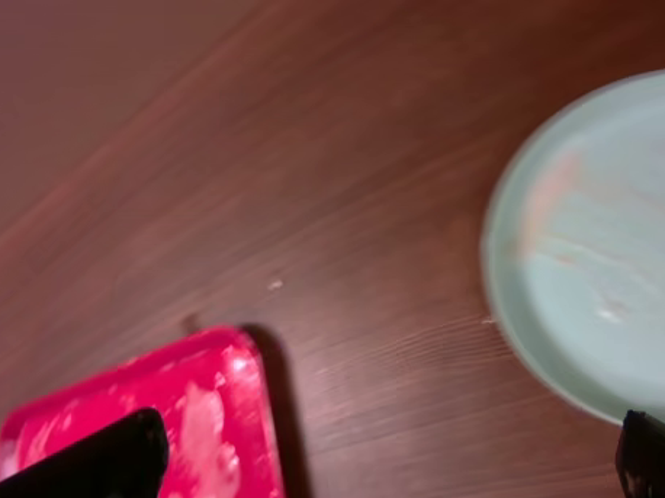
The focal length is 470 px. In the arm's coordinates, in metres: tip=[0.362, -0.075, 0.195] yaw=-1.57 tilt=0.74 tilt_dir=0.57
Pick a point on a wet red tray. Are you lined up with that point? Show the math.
Wet red tray: pixel (195, 379)
Where the gripper would land if lowered vertically: (544, 376)
Error right in the picture ≈ -0.296 m
Error up in the picture ≈ -0.014 m
Picture right, in the arm's axes = (cos(yaw), sin(yaw)) = (cos(-1.57), sin(-1.57)) = (0.001, -1.000)
Picture up, in the arm's axes = (-sin(yaw), cos(yaw)) = (1.000, 0.001)
Move = error right · picture right + error up · picture up = -0.296 · (0.001, -1.000) + (-0.014) · (1.000, 0.001) = (-0.014, 0.296) m
Goal = tip + move = (0.362, -0.075) + (-0.014, 0.296) = (0.348, 0.221) m
Length of the move = √((-0.014)² + 0.296²) = 0.296 m
Lined up (within 0.02 m)? 0.296 ≥ 0.02, so no
